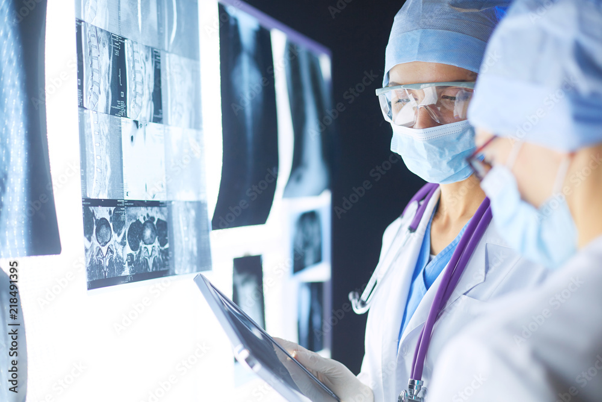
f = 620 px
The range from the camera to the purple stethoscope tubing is 100.2 cm.
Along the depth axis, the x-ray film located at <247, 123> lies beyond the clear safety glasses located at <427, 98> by 30.7 cm.
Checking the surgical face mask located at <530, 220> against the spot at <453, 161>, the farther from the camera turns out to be the spot at <453, 161>.
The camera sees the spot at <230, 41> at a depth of 129.8 cm.
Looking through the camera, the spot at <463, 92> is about 104.6 cm away.
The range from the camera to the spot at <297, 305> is 158.3 cm.
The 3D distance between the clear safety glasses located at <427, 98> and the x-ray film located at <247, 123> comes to 45.2 cm.
